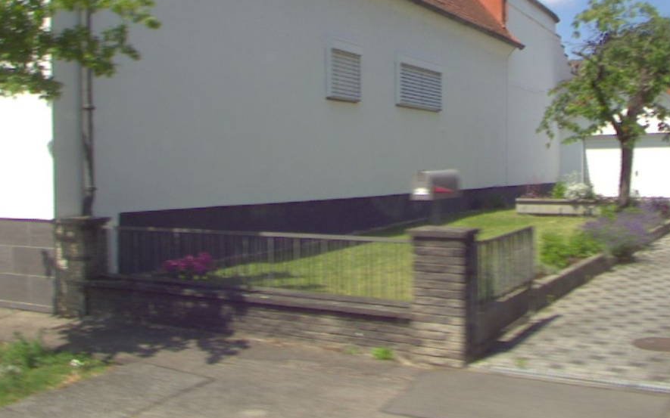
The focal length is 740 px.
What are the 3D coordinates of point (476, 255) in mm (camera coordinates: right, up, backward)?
(1060, -330, -5577)

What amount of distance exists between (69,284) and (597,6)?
32.5 feet

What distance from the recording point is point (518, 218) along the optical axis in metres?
15.2

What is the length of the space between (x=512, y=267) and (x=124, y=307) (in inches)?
149

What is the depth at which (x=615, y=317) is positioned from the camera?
285 inches

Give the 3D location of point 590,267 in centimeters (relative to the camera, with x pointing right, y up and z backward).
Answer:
(317, -69, -922)

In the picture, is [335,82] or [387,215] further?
[387,215]

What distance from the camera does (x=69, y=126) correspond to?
7.91m

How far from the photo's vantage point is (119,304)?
7449mm

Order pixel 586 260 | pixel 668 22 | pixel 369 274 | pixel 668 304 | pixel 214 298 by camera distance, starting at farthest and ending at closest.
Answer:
1. pixel 668 22
2. pixel 586 260
3. pixel 369 274
4. pixel 668 304
5. pixel 214 298

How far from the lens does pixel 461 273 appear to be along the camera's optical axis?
544 centimetres

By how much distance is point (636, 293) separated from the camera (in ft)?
27.5

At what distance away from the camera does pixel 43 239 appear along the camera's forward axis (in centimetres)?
791

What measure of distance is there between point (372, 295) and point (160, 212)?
3449 millimetres

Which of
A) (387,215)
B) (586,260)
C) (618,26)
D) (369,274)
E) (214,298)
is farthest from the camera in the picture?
(387,215)

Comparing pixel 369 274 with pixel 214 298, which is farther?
pixel 369 274

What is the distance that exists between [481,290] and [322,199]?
6.61 metres

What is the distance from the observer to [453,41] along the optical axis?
54.6 feet

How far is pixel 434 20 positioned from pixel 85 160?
9.55 meters

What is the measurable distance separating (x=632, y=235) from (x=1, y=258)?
26.5 feet

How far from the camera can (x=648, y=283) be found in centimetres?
908

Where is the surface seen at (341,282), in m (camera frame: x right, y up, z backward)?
(0.07, -0.76, -8.12)

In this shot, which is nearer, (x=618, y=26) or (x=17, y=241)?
(x=17, y=241)
